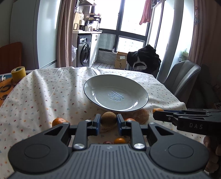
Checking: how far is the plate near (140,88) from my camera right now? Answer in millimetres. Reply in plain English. Relative to the camera, the plate near (140,88) sits at a depth of 361 mm.
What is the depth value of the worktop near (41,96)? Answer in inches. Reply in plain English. The range from the camera to the worktop near (41,96) is 10.7 in.
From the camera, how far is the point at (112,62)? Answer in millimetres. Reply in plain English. In camera coordinates, the point at (112,62) has a depth of 2773 mm.
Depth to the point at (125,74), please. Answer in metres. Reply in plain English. From the viewpoint of this photo, the point at (125,74) is 0.533 m away.
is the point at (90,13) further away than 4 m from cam No
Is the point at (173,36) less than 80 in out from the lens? Yes
